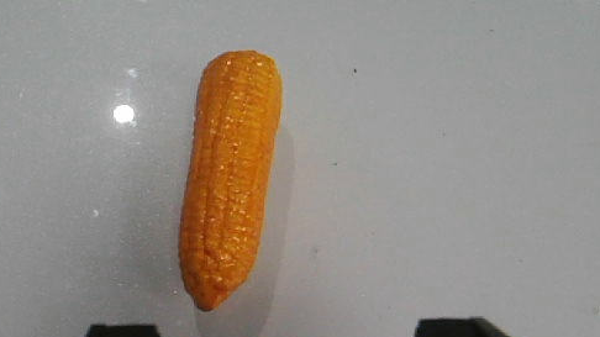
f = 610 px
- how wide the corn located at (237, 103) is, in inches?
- roughly 1.5 inches
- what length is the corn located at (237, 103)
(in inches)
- roughly 5.1 inches
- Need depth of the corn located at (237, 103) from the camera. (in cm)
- roughly 29.8 centimetres
